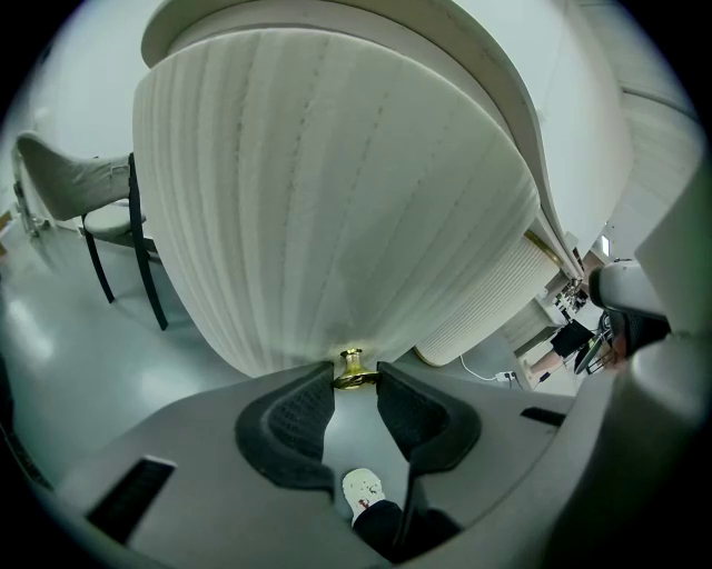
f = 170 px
[INFO] closer to viewer the spot at (367, 437) vs the spot at (470, 352): spot at (367, 437)
[INFO] closer to viewer the spot at (217, 362) vs the spot at (487, 373): spot at (217, 362)
[INFO] closer to viewer the spot at (486, 299) vs the spot at (480, 378): spot at (486, 299)
